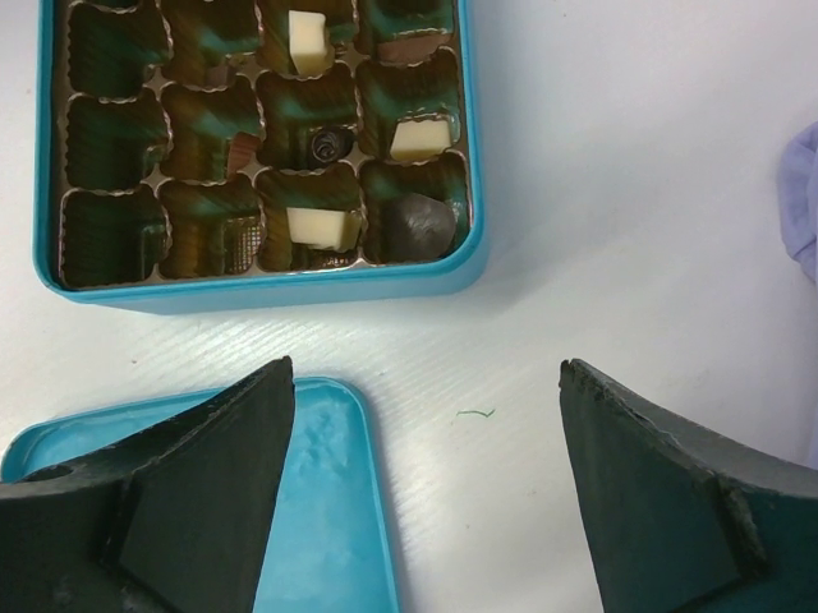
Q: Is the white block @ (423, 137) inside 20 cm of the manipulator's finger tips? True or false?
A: true
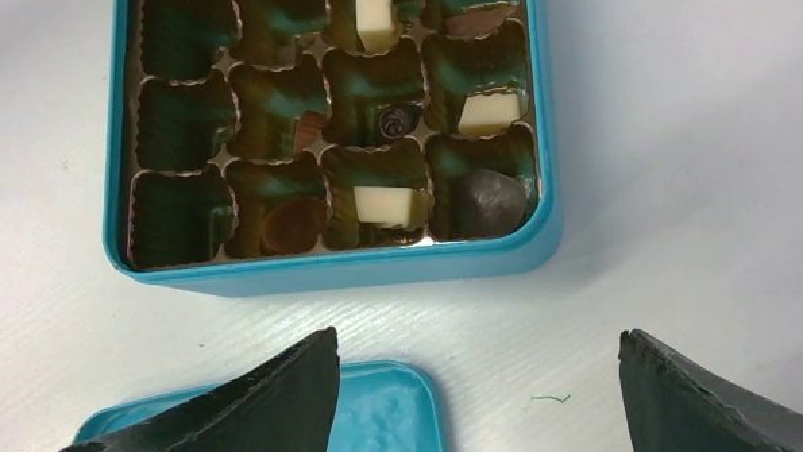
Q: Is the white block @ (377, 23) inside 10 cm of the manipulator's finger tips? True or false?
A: false
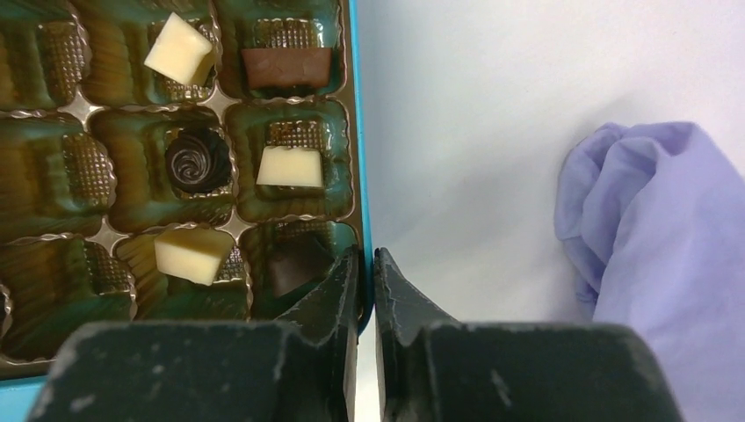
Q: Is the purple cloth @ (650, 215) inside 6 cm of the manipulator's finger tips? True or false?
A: false
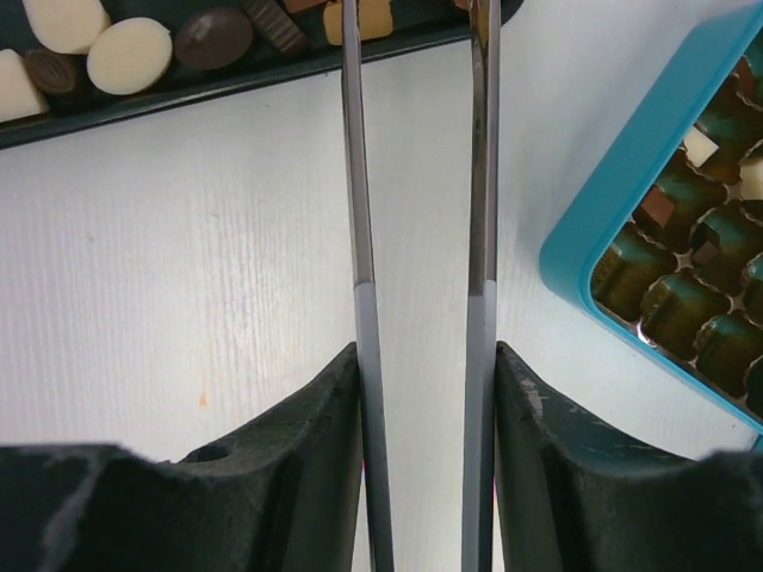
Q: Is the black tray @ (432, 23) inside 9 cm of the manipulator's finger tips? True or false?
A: false
